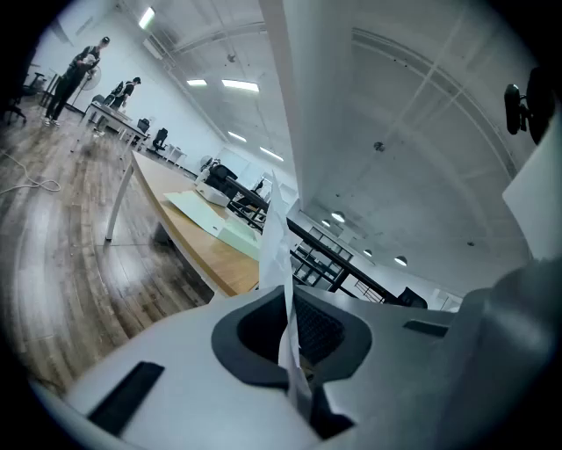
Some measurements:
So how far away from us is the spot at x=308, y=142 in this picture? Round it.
Around 229 centimeters
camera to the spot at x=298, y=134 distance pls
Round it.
Around 194 centimeters
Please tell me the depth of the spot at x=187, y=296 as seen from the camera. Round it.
Around 101 centimeters
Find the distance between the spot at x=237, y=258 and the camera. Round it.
Around 53 centimeters
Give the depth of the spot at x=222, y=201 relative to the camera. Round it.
Around 113 centimeters
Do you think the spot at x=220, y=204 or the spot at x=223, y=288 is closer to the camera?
The spot at x=223, y=288
